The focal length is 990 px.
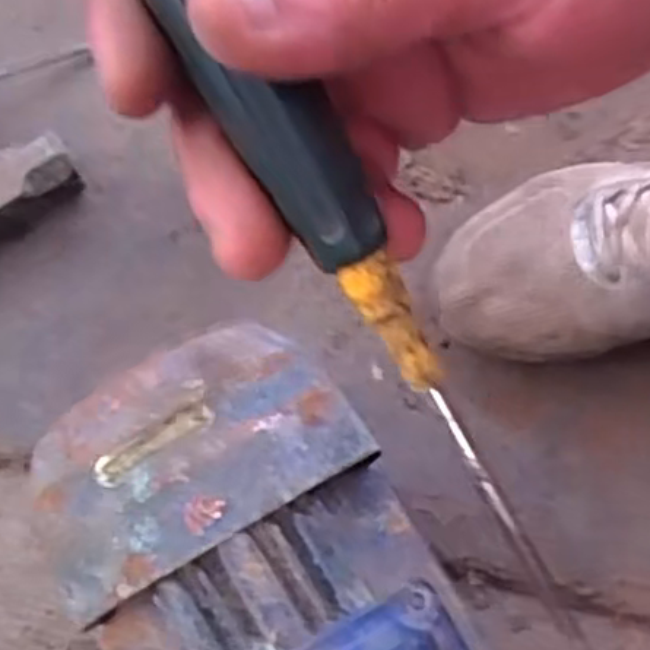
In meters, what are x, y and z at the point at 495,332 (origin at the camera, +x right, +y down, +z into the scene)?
(0.100, 0.005, 0.592)

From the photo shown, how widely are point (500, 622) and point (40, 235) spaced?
0.374 meters

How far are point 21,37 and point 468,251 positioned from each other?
37.7 centimetres

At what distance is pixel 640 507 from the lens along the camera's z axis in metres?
0.598

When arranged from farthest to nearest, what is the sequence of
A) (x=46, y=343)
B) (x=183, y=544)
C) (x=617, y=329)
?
(x=46, y=343) → (x=617, y=329) → (x=183, y=544)

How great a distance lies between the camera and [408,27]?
18.4 cm

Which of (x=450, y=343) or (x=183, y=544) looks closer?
(x=183, y=544)

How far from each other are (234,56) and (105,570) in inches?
11.89

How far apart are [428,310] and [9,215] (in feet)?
0.907

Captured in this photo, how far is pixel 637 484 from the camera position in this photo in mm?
601

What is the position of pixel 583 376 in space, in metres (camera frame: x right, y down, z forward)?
(0.156, 0.031, 0.612)

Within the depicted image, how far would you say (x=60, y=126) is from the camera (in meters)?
0.694

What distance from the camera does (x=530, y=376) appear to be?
614 mm

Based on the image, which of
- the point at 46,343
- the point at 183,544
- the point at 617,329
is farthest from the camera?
the point at 46,343

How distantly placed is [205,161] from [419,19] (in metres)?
0.050

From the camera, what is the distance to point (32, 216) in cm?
63.2

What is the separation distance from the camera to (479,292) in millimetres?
594

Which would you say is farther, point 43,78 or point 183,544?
point 43,78

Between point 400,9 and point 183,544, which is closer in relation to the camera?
point 400,9

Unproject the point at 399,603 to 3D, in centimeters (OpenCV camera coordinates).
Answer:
(2.7, 10.4, 36.7)

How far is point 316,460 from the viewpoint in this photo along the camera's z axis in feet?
1.426

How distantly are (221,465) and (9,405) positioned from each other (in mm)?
253

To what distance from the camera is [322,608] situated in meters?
0.421
